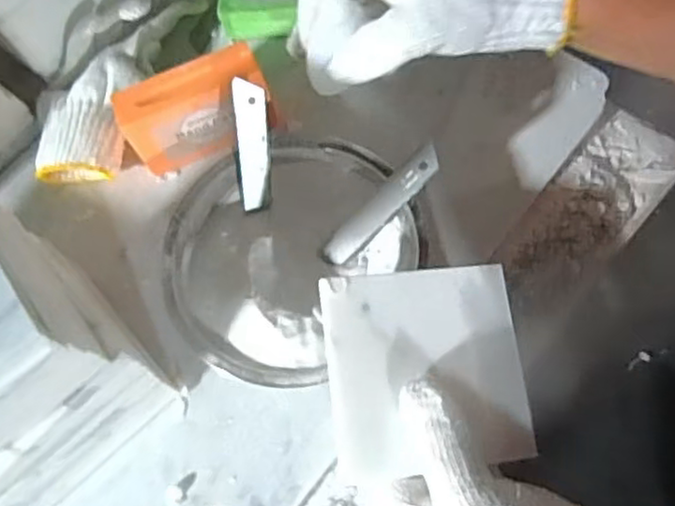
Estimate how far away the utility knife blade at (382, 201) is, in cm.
39.0
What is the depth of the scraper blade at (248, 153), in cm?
39.1
